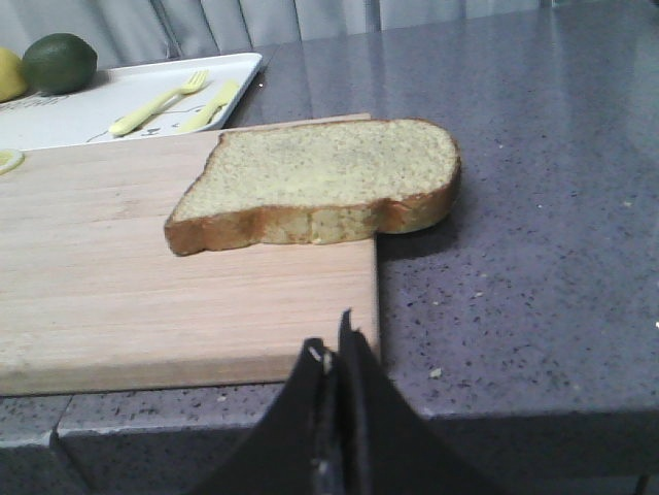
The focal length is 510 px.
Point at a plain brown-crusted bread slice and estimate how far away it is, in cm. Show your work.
Location: (320, 186)
Edges: (184, 194), (458, 172)
Apparent size = sqrt((458 - 184)**2 + (194 - 172)**2) = 275 px
True size ~ 13.9 cm
Distance from the camera = focal length * true size / apparent size = 510 * 13.9 / 275 = 25.8 cm
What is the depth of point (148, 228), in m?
0.275
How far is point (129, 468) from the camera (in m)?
0.190
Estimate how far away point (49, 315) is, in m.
0.221
